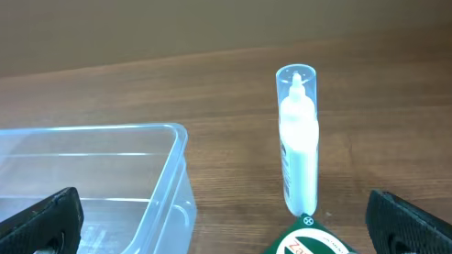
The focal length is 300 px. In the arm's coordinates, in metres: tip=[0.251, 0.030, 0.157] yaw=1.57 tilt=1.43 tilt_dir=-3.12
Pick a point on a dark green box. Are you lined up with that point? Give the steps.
Dark green box: at (309, 246)
Spot straight below the gripper: below the image
Error right in the image ~ 0.037 m
Error up in the image ~ 0.065 m
Image right, in the arm's axes = (cos(yaw), sin(yaw)) = (cos(1.57), sin(1.57)) = (0.001, 1.000)
Image up, in the arm's axes = (-sin(yaw), cos(yaw)) = (-1.000, 0.001)
Move = error right * image right + error up * image up = 0.037 * (0.001, 1.000) + 0.065 * (-1.000, 0.001) = (-0.065, 0.037) m
Target = tip + move = (0.251, 0.030) + (-0.065, 0.037) = (0.186, 0.067) m
Distance to move = sqrt((-0.065)**2 + 0.037**2) = 0.075 m
Lined up (within 0.02 m)? 0.075 >= 0.02, so no
